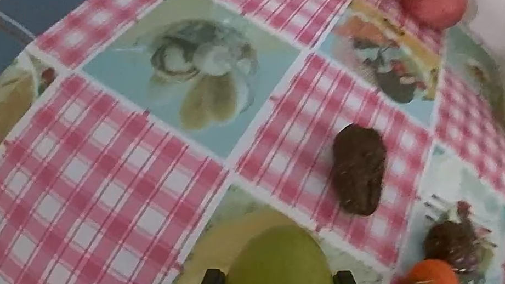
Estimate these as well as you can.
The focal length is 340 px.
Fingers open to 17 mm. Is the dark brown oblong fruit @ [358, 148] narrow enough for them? no
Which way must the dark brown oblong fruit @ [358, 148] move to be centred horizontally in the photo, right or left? left
